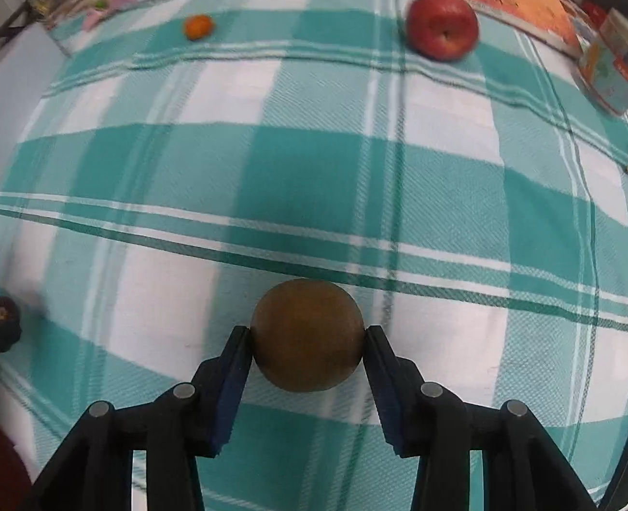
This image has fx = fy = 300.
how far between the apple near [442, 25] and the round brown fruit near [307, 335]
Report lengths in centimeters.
24 cm
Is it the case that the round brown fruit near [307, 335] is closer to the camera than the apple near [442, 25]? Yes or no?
yes
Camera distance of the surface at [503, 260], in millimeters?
163 mm
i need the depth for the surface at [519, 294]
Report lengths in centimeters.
16 cm
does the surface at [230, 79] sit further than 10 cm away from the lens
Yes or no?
yes
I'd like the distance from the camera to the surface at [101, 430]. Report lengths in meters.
0.05 m
